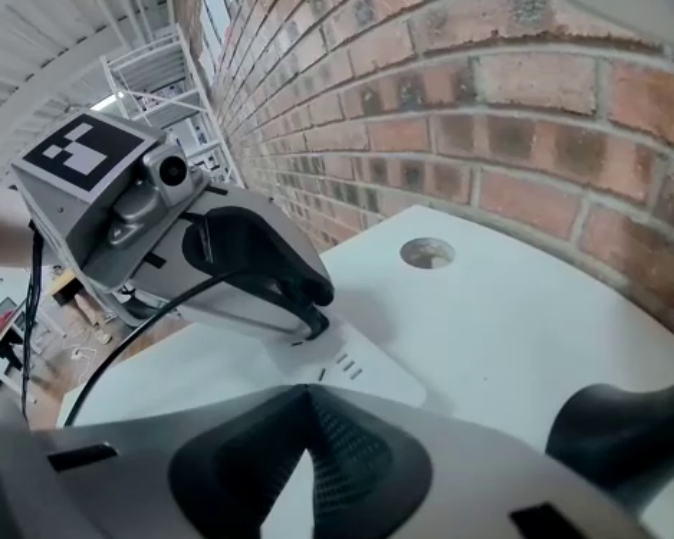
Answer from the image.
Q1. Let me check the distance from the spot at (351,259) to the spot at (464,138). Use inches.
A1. That's roughly 7.6 inches.

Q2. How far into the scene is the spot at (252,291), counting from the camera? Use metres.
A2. 0.103 metres from the camera.

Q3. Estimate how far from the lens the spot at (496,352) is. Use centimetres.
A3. It's 13.1 centimetres away.

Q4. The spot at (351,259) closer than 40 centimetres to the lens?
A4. Yes

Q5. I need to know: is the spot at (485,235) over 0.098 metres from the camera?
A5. Yes

